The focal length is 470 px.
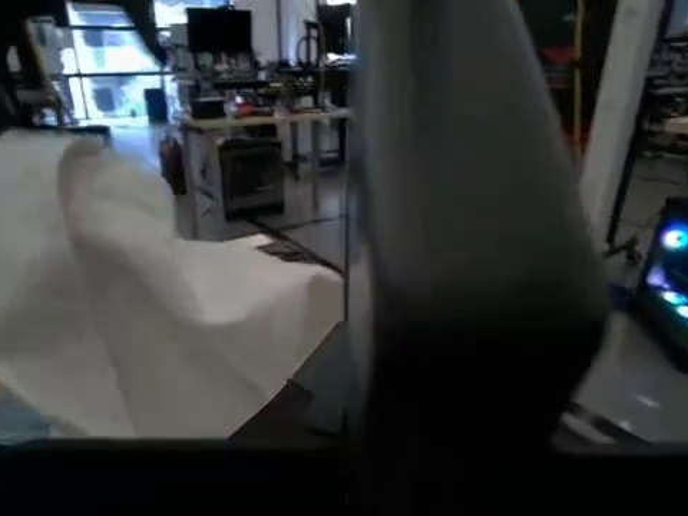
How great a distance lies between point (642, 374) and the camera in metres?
1.82

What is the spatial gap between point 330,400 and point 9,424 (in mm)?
468

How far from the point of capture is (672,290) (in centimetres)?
210.7

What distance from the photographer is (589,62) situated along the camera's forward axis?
232.0 centimetres

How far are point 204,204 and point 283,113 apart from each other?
1085 millimetres

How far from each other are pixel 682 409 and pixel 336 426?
80.51 inches

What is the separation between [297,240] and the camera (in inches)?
119.19

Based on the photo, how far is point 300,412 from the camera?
0.204 ft

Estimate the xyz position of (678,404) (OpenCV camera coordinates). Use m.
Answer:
(1.180, 0.520, 1.674)

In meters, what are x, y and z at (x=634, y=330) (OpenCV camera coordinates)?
(1.305, 0.327, 2.130)

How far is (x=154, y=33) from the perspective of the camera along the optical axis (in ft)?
0.72

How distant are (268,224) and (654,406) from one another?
243.5 cm

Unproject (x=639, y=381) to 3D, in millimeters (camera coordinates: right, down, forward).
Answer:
(1116, 469, 1785)

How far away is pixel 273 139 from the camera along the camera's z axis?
10.959ft

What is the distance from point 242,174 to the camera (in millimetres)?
3315

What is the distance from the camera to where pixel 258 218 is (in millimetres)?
3392

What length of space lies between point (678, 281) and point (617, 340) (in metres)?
0.37
